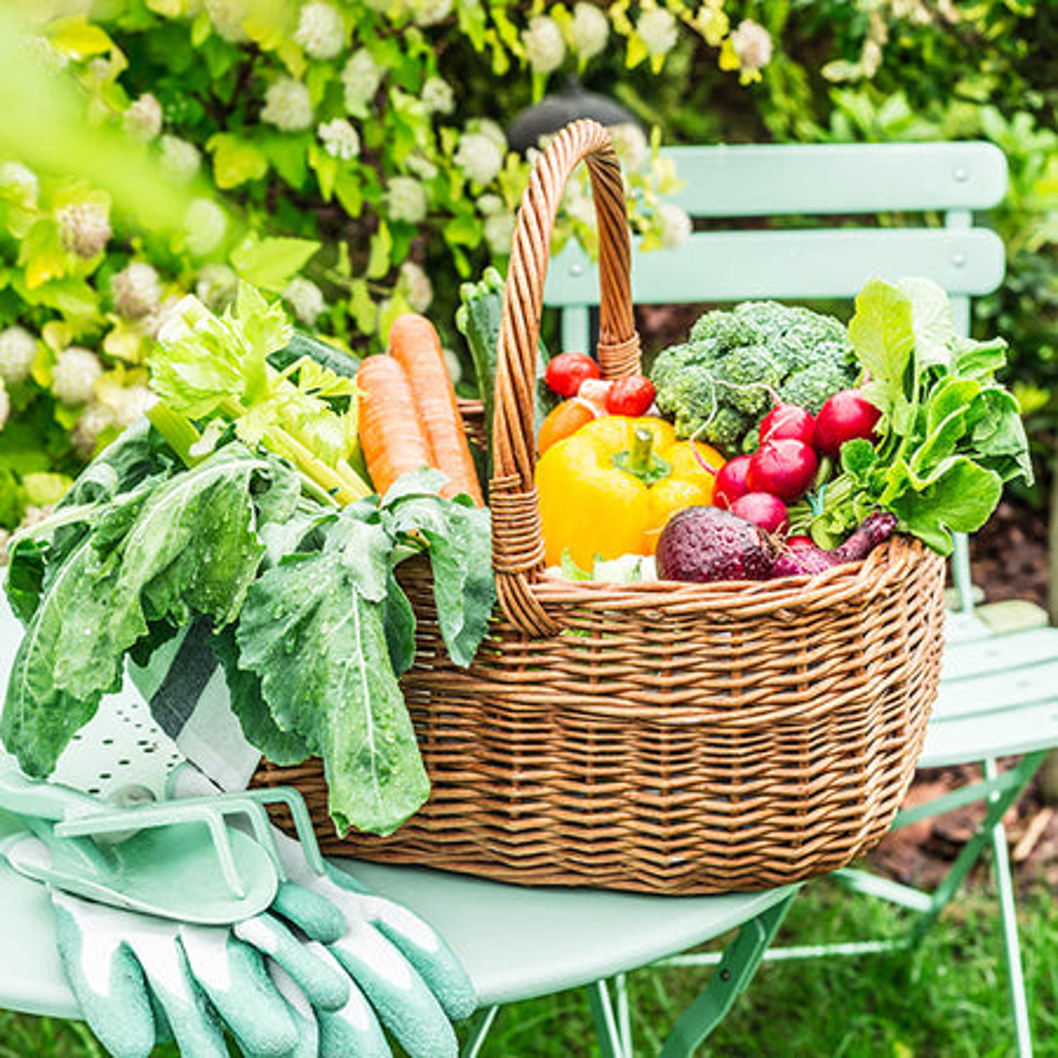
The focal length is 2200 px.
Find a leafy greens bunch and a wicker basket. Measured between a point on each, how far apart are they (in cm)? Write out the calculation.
Leafy greens bunch: at (922, 424), depth ≈ 110.9 cm
Wicker basket: at (652, 673), depth ≈ 106.3 cm
Gap in the image plane ≈ 18.5 cm
Depth gap = 110.9 - 106.3 = 4.6 cm
Straight-line distance = sqrt(gap in the image plane^2 + depth gap^2) = sqrt(18.5^2 + 4.6^2) = 19.1 cm
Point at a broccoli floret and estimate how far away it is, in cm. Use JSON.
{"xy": [751, 370], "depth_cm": 124.5}
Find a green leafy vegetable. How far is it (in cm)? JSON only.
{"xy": [337, 673], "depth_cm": 101.3}
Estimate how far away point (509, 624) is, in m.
1.06
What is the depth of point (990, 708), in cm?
148.8
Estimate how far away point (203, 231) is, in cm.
164.3
